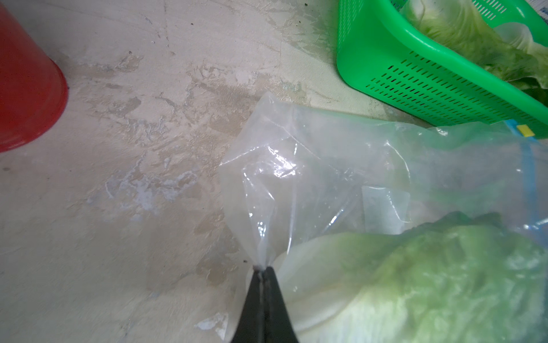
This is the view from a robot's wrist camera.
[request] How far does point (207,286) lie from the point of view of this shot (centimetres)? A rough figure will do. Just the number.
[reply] 15
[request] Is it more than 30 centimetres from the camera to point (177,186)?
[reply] No.
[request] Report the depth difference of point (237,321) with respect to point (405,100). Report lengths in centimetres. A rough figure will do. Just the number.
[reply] -11
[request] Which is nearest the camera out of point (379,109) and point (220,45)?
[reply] point (220,45)
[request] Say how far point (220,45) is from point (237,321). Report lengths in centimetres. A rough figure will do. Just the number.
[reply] 25
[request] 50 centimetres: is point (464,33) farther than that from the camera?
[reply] No.
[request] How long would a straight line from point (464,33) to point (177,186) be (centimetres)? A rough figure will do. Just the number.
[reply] 38
